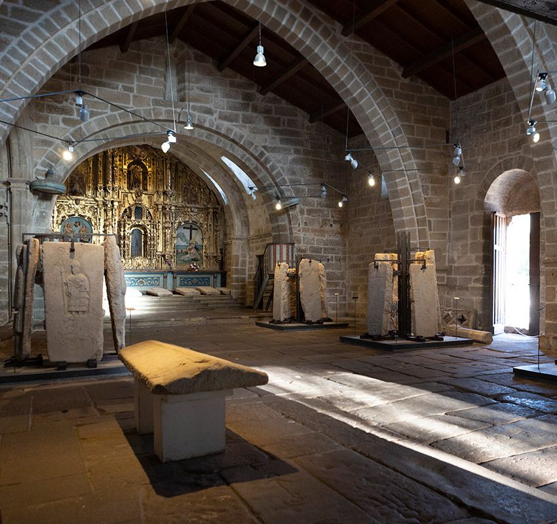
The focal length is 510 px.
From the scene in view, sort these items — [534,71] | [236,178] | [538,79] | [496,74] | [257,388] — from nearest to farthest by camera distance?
[257,388] → [538,79] → [534,71] → [496,74] → [236,178]

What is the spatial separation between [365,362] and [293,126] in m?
8.00

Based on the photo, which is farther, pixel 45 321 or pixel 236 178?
pixel 236 178

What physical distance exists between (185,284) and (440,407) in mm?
12661

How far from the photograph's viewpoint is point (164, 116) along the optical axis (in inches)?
435

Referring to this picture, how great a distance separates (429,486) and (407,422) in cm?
118

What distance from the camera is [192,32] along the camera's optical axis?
36.1 feet

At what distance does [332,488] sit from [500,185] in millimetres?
8379

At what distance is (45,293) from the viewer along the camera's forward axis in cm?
493

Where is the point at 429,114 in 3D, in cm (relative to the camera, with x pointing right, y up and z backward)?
(302, 294, -1011)

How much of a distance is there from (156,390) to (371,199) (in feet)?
34.5

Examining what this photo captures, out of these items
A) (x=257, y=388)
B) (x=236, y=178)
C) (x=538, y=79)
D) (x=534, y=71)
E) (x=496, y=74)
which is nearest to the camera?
(x=257, y=388)

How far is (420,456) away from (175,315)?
957cm

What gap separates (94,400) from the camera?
13.5 feet

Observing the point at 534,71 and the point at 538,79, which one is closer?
the point at 538,79

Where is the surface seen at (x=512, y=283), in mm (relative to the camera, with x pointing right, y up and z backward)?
(4585, -418, -9922)

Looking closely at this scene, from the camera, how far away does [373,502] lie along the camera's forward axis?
2.30m

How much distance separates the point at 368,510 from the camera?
2215 mm

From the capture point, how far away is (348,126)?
41.9 feet

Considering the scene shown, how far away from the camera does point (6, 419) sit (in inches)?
141

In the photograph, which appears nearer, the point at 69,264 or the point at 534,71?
the point at 69,264

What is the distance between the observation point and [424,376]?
5.23 m

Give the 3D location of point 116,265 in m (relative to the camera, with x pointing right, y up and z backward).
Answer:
(-1.73, -0.04, -5.38)
